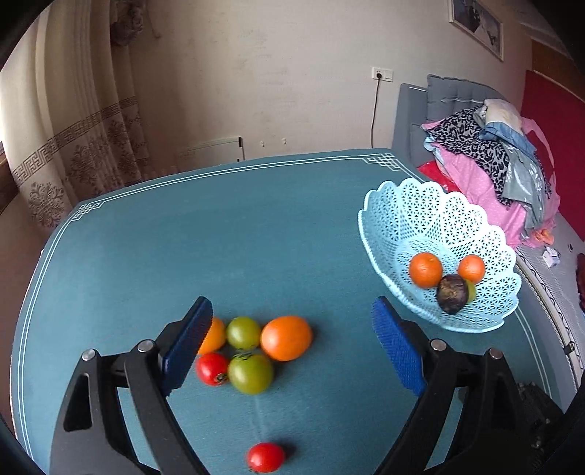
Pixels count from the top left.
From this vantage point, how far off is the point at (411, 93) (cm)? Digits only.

115.5

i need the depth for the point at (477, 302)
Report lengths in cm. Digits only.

18.1

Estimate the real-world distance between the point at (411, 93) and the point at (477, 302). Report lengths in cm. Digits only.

159.6

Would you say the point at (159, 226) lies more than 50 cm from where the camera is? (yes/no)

no

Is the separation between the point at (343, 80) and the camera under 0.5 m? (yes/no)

no

